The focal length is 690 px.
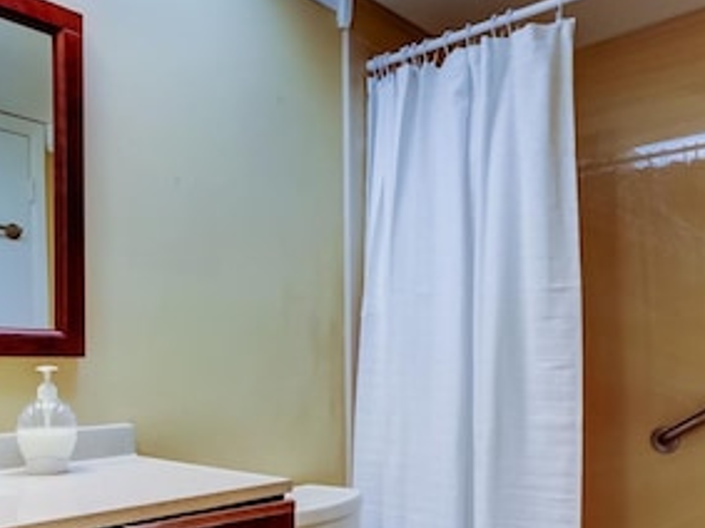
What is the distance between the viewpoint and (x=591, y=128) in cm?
243

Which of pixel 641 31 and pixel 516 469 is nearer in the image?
pixel 516 469

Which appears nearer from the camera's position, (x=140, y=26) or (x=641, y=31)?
(x=140, y=26)

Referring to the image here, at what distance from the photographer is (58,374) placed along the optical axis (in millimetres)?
1274

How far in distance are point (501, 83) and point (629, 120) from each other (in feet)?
2.53

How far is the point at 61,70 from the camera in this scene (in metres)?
1.35

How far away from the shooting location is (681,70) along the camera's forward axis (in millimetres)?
2280

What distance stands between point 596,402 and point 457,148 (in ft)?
3.44

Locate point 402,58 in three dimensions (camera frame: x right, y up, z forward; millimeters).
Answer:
(133, 558, 2026)

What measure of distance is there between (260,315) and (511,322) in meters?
0.61

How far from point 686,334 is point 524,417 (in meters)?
0.86

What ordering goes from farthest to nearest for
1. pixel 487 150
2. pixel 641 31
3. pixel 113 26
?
pixel 641 31 > pixel 487 150 > pixel 113 26

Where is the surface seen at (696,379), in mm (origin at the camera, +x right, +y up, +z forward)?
(1043, -363, 2144)

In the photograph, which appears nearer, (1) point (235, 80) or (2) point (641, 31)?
(1) point (235, 80)

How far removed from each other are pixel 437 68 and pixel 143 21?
782 millimetres

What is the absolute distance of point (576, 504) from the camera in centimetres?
150

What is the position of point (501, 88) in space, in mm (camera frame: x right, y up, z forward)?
(362, 419, 1795)

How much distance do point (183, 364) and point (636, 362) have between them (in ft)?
4.90

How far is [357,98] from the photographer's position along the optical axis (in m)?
2.07

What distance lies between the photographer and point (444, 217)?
1.82m

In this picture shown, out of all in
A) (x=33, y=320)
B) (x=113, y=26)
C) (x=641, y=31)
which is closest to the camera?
(x=33, y=320)

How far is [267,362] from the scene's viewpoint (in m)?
1.70

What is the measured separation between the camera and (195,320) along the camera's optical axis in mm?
1538
